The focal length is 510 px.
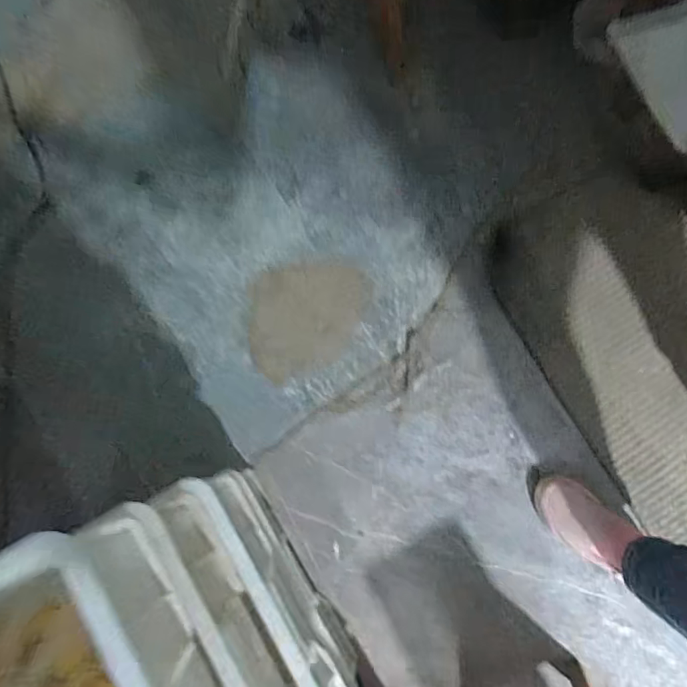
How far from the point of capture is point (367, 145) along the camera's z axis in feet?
3.507

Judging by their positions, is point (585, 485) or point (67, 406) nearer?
point (585, 485)

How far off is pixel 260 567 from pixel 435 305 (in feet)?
1.786

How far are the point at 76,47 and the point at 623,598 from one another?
4.799 feet

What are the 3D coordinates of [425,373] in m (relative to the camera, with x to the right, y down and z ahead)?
(0.165, 0.054, 0.947)

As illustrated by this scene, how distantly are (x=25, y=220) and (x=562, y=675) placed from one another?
1305 millimetres

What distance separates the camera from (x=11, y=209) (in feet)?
3.484

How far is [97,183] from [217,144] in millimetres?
254

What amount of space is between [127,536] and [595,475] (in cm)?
76.2

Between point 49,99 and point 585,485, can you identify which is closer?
point 585,485

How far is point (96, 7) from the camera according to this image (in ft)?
3.351

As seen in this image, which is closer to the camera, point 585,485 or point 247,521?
point 247,521

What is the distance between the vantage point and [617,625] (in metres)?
0.856

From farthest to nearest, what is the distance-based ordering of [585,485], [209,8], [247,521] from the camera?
[209,8] → [585,485] → [247,521]

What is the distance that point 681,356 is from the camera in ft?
2.926

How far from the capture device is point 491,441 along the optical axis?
36.39 inches

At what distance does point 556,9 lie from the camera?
2.787 feet

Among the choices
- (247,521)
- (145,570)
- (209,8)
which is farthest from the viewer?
(209,8)

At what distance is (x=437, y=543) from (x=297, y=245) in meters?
0.629

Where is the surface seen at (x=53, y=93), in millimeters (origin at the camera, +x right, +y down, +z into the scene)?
(-556, -498, 1080)

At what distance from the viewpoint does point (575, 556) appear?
880mm

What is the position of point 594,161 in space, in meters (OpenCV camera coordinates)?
(0.504, -0.362, 0.929)

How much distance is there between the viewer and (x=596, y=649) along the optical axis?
857mm
